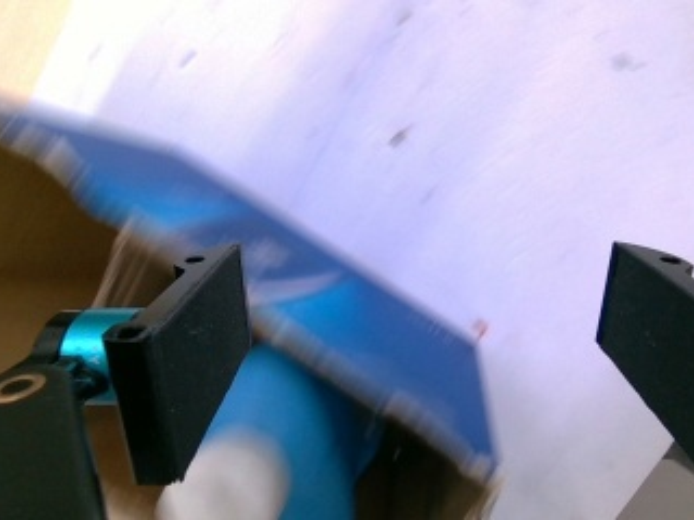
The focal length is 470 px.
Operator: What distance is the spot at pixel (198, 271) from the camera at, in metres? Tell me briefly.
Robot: Close to 0.091 metres.
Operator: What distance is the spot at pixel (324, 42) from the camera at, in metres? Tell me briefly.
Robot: Close to 0.309 metres.
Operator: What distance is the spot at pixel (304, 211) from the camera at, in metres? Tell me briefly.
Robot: Close to 0.321 metres.
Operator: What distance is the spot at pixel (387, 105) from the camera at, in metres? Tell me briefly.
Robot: Close to 0.304 metres.
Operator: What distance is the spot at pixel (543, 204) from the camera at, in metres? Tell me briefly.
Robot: Close to 0.290 metres.
